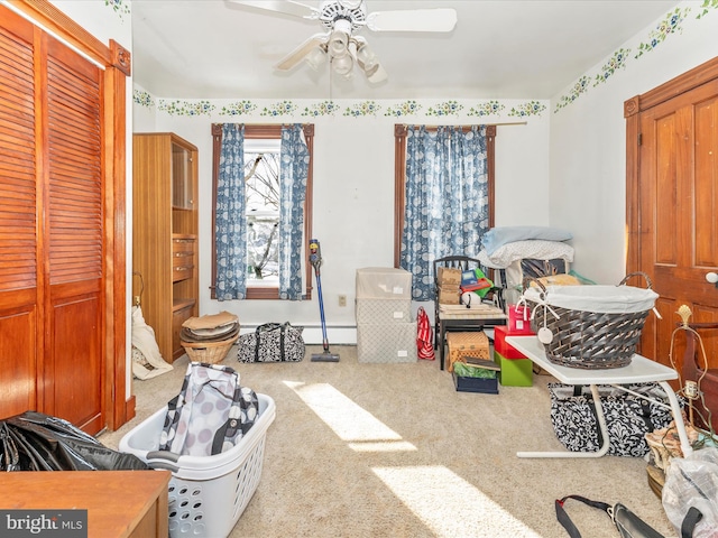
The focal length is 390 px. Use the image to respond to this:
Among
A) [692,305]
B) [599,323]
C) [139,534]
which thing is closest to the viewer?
[139,534]

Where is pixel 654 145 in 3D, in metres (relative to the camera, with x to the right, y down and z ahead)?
(1.99, -0.84, 2.64)

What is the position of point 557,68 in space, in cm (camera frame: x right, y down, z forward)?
(171, -173, 338)

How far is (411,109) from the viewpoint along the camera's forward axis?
4.07 meters

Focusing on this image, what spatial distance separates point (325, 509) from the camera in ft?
5.12

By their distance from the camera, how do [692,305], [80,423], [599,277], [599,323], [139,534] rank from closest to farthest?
[139,534] < [599,323] < [80,423] < [692,305] < [599,277]

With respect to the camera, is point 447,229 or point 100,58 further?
point 447,229

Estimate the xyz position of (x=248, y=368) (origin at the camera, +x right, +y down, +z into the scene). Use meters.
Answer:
(-0.96, 0.86, 3.41)

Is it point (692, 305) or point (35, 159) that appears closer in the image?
point (35, 159)

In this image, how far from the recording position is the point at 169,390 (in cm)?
289

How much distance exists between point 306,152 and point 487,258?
2.08 metres

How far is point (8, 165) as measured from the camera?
1.60 m

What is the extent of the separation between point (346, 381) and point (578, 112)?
315cm

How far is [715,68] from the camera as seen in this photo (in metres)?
2.18

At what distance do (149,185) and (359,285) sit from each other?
202 cm

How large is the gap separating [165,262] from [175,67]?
1682mm

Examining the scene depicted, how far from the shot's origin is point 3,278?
62.5 inches

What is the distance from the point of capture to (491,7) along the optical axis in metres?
2.51

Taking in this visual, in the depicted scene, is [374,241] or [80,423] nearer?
[80,423]

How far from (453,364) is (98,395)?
95.0 inches

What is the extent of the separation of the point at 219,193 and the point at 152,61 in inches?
49.1

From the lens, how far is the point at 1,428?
3.43ft

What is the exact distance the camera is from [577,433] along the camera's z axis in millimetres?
1974
